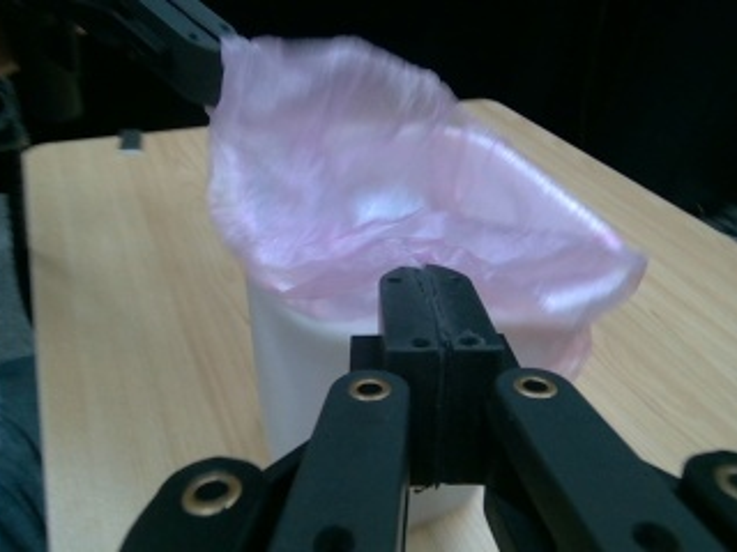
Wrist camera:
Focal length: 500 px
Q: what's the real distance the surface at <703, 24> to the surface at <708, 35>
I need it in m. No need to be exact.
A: Just about 0.03 m.
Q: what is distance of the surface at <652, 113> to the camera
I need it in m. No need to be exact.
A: About 1.50 m.
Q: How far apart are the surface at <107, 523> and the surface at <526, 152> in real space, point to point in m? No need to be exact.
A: They're about 0.55 m apart.
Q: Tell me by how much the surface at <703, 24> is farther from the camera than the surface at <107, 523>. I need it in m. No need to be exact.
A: About 1.10 m.
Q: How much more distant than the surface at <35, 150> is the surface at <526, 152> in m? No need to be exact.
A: Roughly 0.12 m.
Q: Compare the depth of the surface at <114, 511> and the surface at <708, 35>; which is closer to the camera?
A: The surface at <114, 511> is nearer the lens.
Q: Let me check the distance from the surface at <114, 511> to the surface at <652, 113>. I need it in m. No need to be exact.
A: roughly 1.72 m
